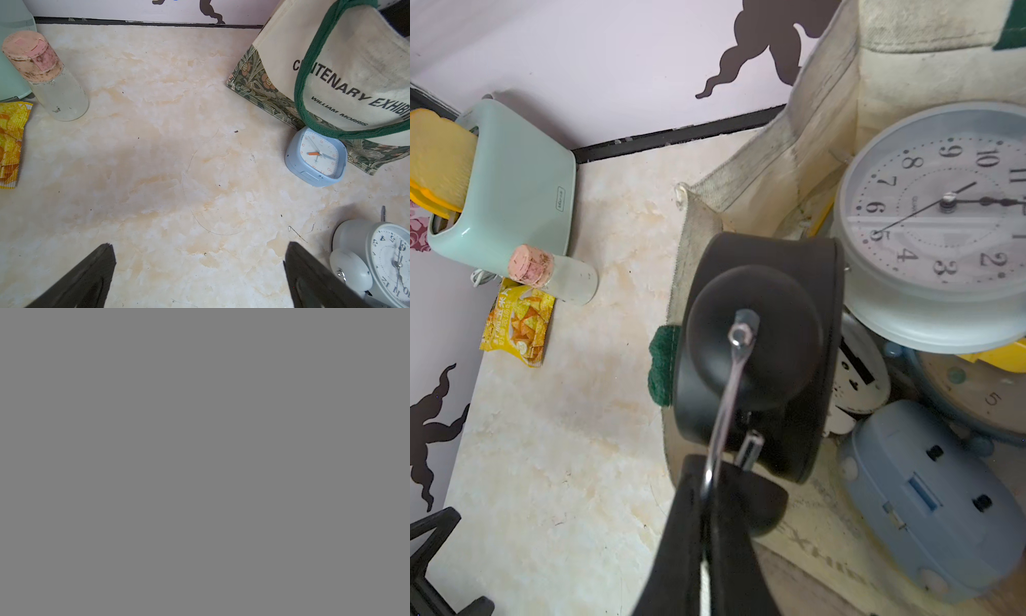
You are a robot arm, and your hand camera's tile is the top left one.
Next: the white twin-bell clock at column 398, row 263 or the cream canvas bag at column 354, row 55, which is closer to the camera? the cream canvas bag
need width of the pink-capped bottle at column 49, row 74
(in cm) 5.0 cm
From where this photo was taken, how far away is the pink-capped bottle at column 49, row 74? (in cm) 23.3 cm
